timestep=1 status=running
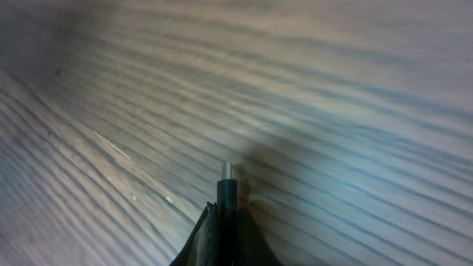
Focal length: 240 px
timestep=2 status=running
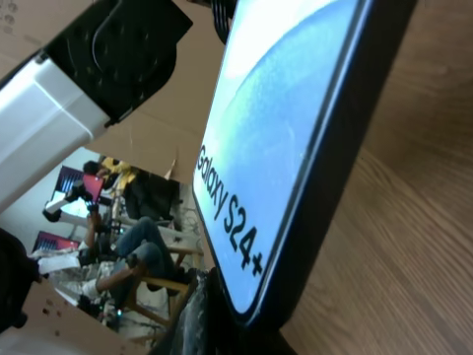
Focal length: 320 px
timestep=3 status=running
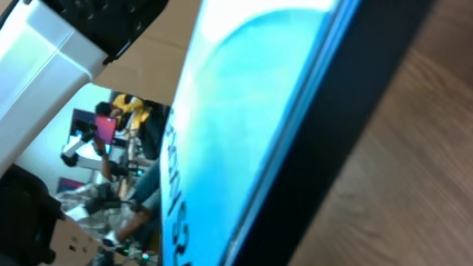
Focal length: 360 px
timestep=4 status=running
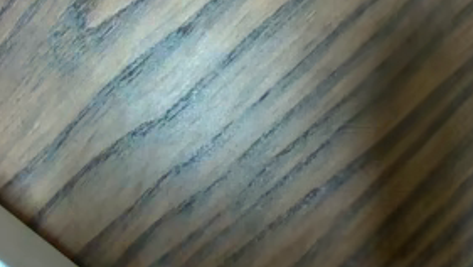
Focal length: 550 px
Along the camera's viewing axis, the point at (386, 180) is 11.2cm out.
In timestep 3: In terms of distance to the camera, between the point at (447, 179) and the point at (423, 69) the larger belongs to the point at (423, 69).
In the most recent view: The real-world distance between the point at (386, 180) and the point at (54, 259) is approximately 7.2cm.
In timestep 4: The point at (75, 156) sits 12.0cm from the camera.
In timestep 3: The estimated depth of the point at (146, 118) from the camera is 356.1cm.
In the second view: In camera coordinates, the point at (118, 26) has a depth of 17.5cm.
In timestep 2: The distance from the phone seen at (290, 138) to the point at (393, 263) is 32.8cm.
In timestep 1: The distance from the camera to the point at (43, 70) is 15.6cm.
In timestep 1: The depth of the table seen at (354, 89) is 11.7cm.
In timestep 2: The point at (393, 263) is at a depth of 32.7cm.
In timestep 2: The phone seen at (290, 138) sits 5.2cm from the camera.
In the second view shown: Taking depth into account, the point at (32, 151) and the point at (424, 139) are 36.1cm apart.
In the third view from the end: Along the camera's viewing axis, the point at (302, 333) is 40.6cm out.
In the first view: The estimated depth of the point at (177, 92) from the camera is 13.4cm.
